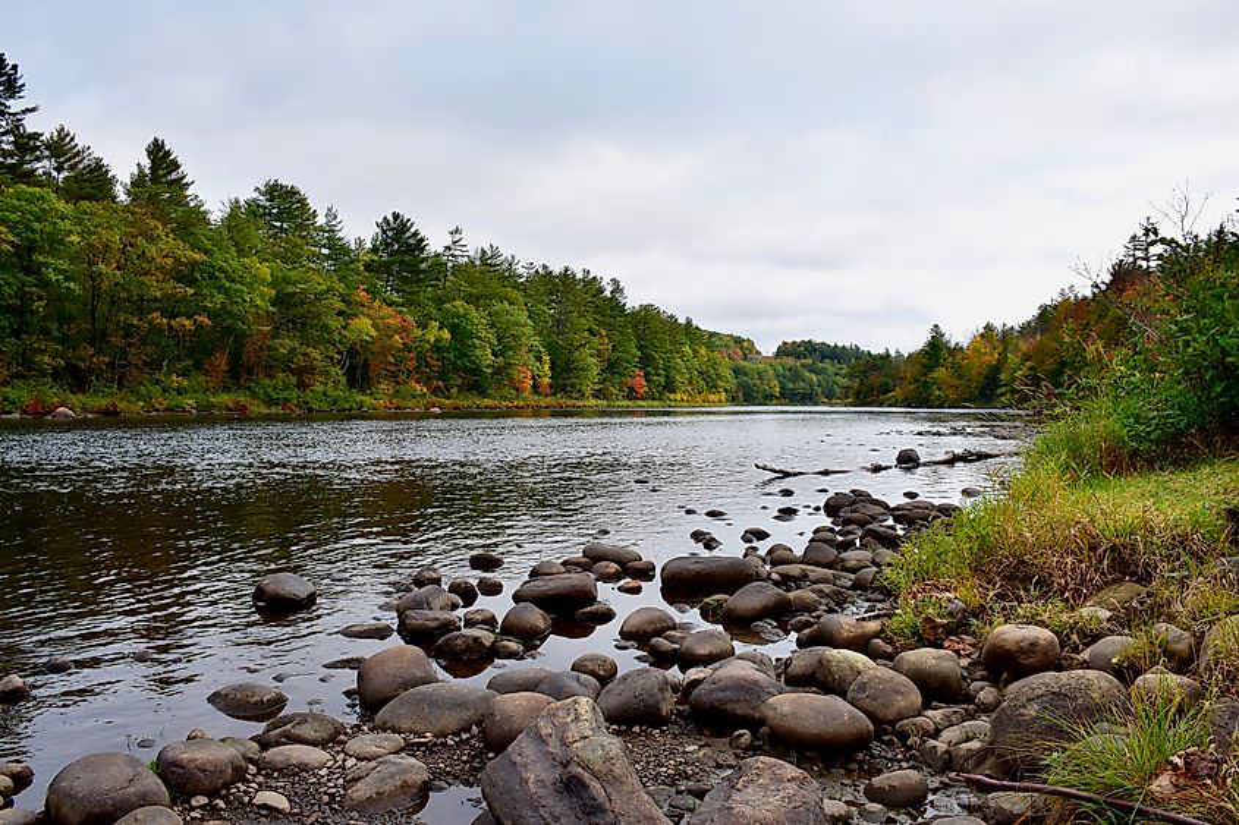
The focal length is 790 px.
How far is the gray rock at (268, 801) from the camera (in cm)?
523.8
